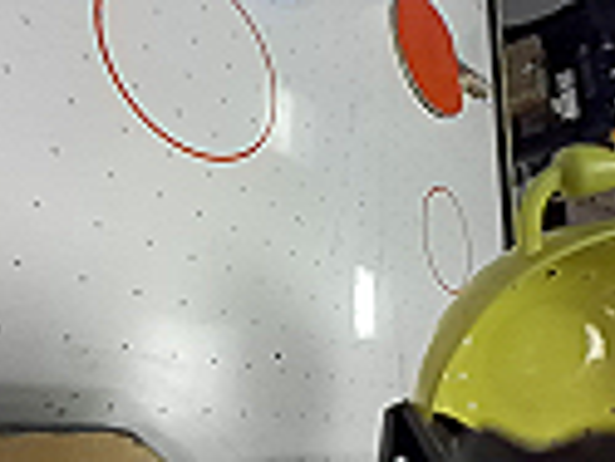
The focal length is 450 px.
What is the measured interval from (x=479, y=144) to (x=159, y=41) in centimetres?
49.7

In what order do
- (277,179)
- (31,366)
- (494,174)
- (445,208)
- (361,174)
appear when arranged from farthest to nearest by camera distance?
(494,174) → (445,208) → (361,174) → (277,179) → (31,366)

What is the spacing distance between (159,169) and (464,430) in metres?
0.23

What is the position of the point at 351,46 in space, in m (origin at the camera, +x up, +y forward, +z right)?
(0.188, 0.453, 0.046)

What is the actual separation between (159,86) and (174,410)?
7.79 inches

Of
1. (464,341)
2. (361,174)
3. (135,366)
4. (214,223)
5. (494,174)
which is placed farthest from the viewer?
(494,174)

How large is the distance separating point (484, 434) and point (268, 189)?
0.915 ft

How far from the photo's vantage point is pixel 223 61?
13.11 inches

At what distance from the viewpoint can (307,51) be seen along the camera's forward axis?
1.329 feet

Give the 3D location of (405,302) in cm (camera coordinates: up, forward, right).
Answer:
(-6.9, 42.4, 9.5)

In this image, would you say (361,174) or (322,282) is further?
(361,174)

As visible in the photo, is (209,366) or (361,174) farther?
(361,174)

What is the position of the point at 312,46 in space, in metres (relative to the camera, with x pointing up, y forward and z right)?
(0.170, 0.411, 0.005)

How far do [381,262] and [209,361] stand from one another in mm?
191

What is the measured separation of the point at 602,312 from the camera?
0.16 meters

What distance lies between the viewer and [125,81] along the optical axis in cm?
27.7

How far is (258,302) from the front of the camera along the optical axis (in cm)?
31.8

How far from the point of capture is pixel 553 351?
169mm

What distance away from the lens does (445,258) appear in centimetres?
49.5

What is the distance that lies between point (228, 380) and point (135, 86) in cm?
19.2

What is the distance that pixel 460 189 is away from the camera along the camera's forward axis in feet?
1.86

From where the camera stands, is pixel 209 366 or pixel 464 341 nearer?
pixel 464 341

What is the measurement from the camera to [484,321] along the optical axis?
0.16 metres
